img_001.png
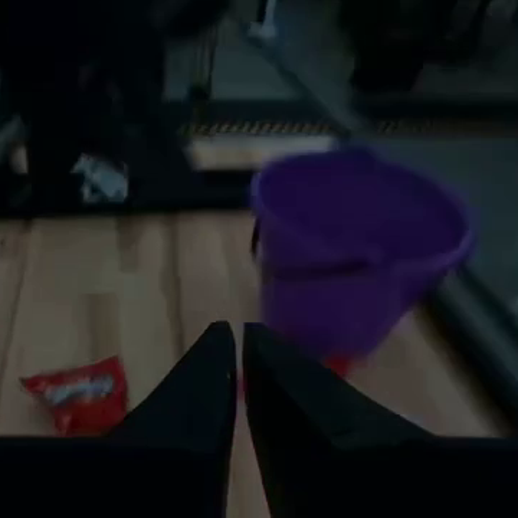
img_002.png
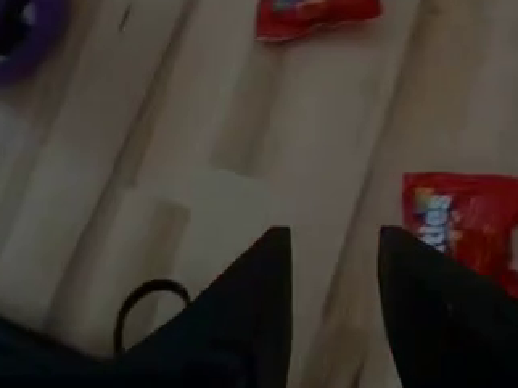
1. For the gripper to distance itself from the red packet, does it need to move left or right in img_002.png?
left
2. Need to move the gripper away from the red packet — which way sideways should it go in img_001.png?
right
